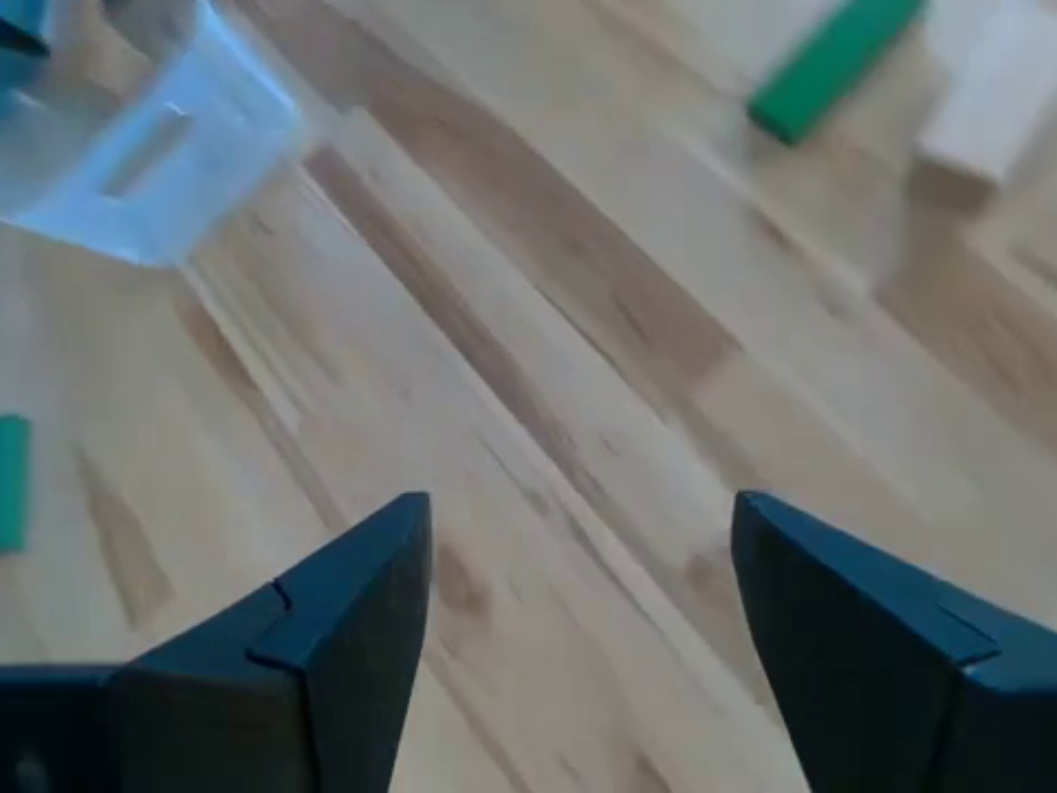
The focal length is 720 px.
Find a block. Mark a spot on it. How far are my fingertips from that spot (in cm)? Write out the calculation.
Where the fingertips would meet: pixel (592, 519), depth ≈ 10.9 cm
Block: pixel (1020, 69), depth ≈ 24.1 cm
Ahead = object depth − fingertip depth = 24.1 − 10.9 = 13.2 cm
Right of the fingertips ≈ 15.9 cm
Down from the fingertips ≈ -13.0 cm
Distance = √(ahead² + right² + down²) = √(13.2² + 15.9² + (-13.0)²) = 24.4 cm
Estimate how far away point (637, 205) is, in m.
0.309
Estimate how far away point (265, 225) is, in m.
0.375
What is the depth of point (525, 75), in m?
0.342
